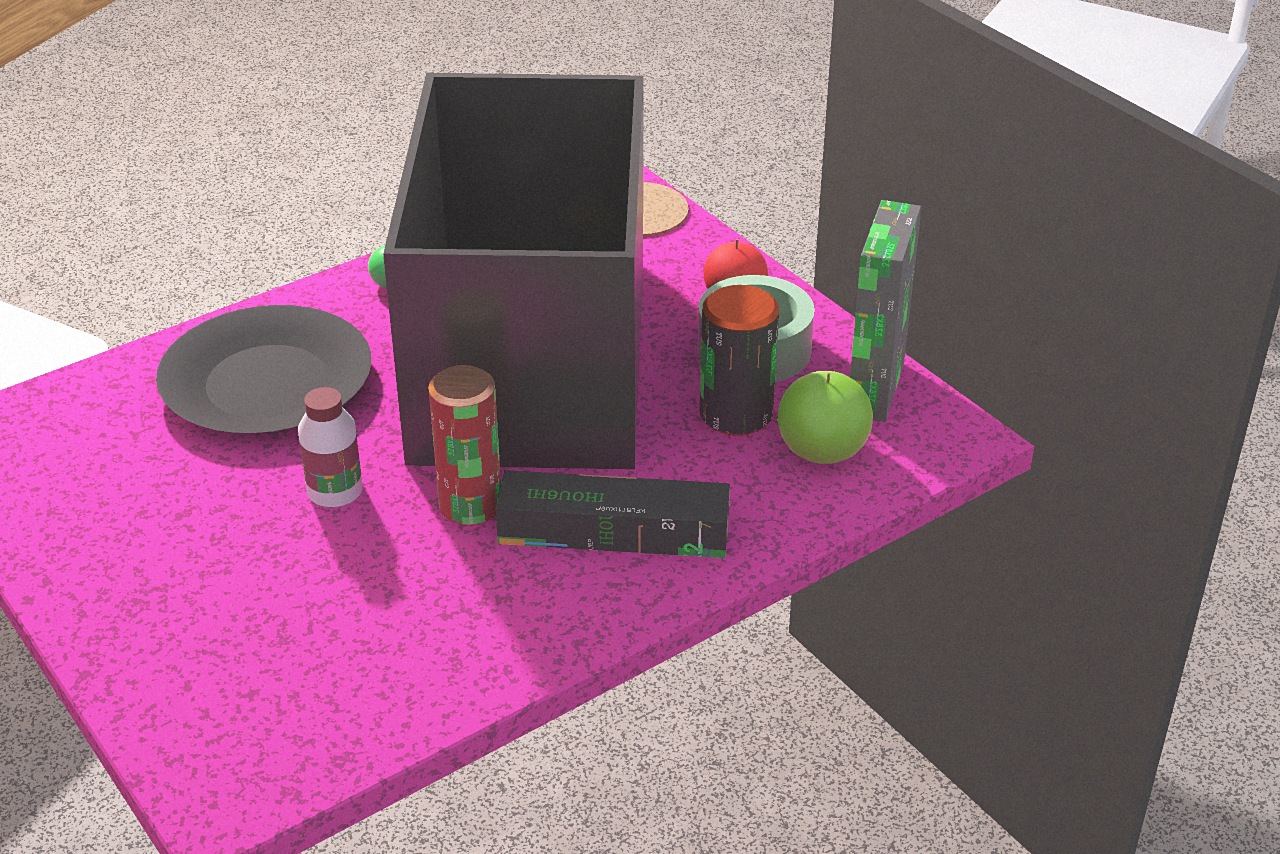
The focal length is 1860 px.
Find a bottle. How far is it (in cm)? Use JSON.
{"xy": [329, 450], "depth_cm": 153.9}
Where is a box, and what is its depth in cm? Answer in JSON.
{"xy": [884, 303], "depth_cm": 158.9}
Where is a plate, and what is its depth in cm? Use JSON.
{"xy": [261, 367], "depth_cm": 172.3}
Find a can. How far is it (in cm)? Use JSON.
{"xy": [465, 443], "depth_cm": 149.9}
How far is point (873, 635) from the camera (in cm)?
254.4
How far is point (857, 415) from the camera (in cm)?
158.0
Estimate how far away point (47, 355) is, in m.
2.50
